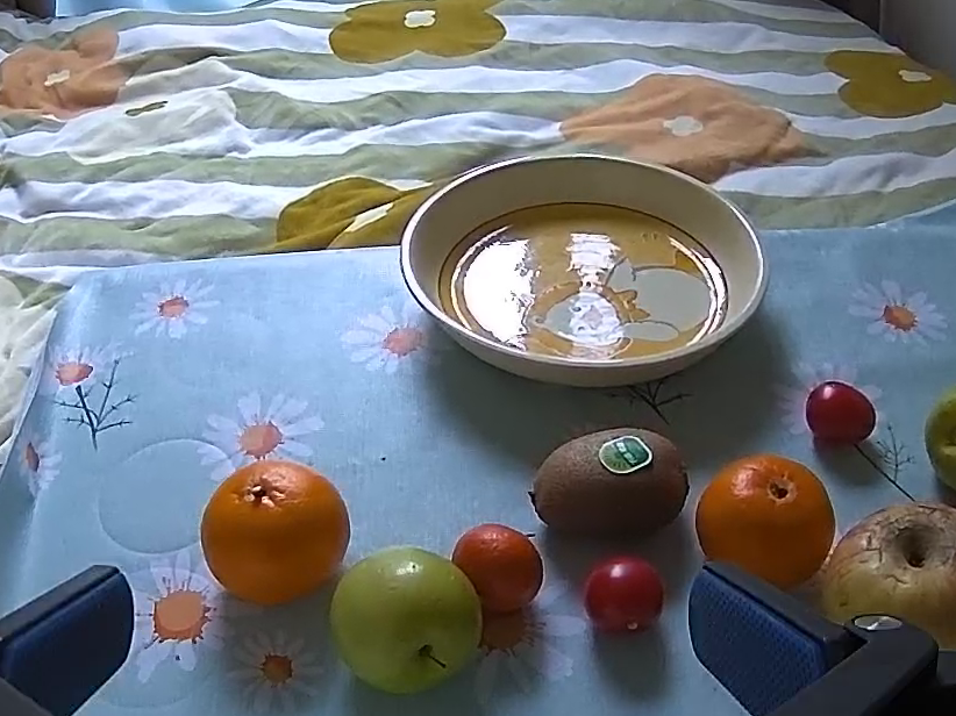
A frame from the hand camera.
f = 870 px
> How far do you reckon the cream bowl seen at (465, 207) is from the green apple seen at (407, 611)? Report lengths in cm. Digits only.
29.3
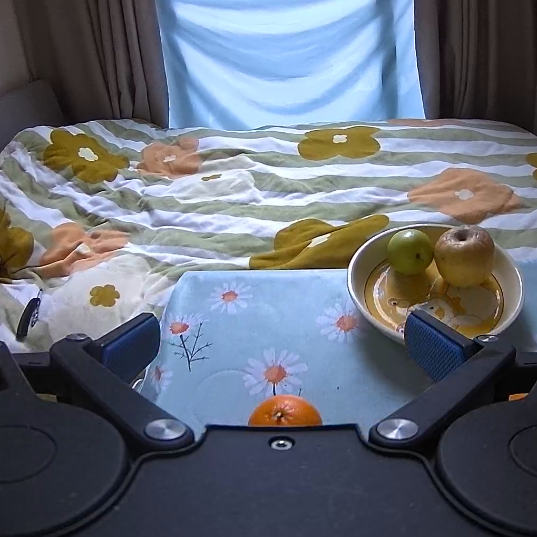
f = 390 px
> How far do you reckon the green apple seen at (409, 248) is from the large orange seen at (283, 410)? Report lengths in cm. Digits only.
23.8
